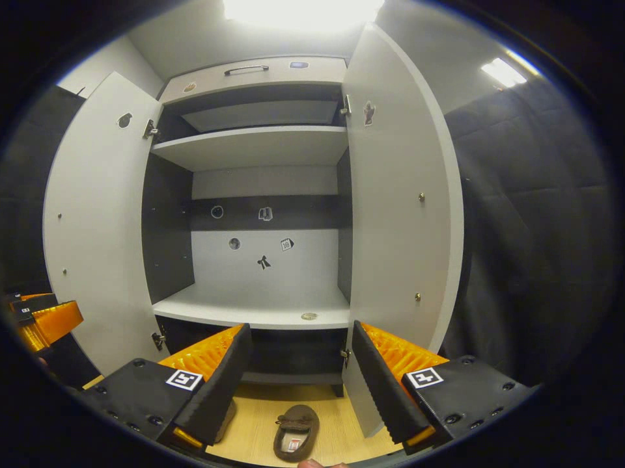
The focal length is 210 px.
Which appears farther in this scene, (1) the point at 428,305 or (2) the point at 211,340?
(1) the point at 428,305

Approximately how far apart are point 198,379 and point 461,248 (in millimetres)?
180

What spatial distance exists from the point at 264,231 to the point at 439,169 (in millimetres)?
597

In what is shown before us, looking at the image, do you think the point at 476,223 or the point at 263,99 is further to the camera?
the point at 476,223

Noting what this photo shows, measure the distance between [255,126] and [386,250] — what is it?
0.66 m

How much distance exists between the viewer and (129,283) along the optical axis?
29.9 centimetres

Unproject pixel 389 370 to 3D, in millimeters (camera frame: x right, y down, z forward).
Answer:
(41, 80, 80)

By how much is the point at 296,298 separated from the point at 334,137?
47.7 cm

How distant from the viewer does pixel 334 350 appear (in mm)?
515

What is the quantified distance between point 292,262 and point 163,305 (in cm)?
42.6

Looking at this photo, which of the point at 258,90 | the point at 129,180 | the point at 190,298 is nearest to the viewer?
the point at 129,180

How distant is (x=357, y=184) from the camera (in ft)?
1.15

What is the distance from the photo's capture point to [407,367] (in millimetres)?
80

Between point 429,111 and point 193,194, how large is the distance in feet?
2.40

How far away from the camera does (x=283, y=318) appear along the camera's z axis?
15.71 inches

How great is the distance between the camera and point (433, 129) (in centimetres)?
12.0

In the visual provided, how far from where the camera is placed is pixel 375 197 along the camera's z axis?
0.880 ft

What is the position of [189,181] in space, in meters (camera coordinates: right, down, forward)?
(-0.424, -0.211, 0.609)

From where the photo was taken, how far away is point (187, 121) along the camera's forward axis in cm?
49.4

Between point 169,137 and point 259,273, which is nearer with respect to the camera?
point 169,137

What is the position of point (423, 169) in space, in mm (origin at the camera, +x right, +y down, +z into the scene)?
(94, -61, 148)

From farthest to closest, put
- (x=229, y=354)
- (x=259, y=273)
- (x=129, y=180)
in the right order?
(x=259, y=273) → (x=129, y=180) → (x=229, y=354)

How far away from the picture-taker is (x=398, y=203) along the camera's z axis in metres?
0.20
